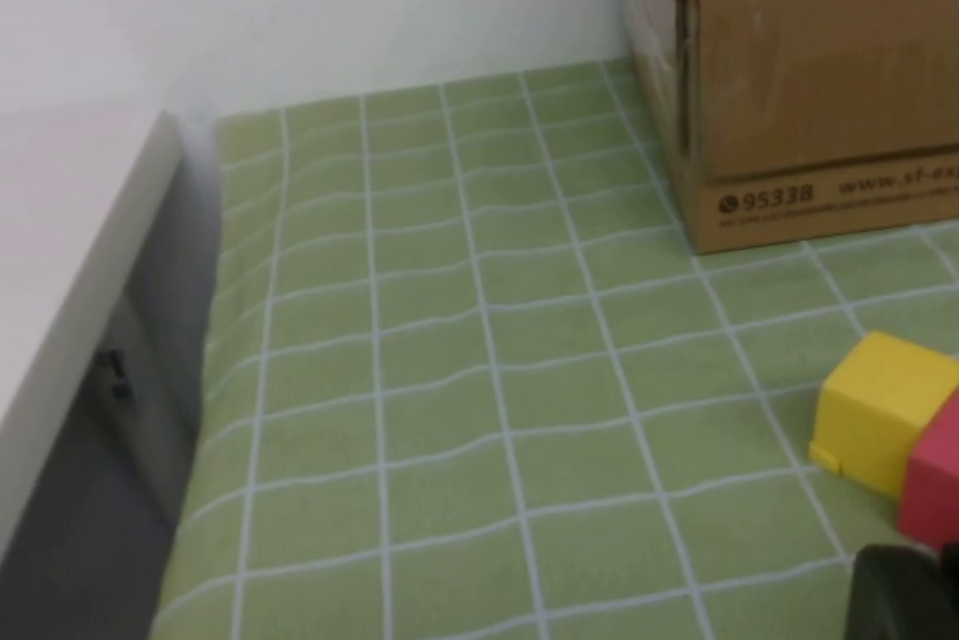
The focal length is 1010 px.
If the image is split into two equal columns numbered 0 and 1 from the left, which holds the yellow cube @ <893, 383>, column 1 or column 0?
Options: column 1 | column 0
column 1
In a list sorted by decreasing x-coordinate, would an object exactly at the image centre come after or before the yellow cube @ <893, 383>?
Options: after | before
after
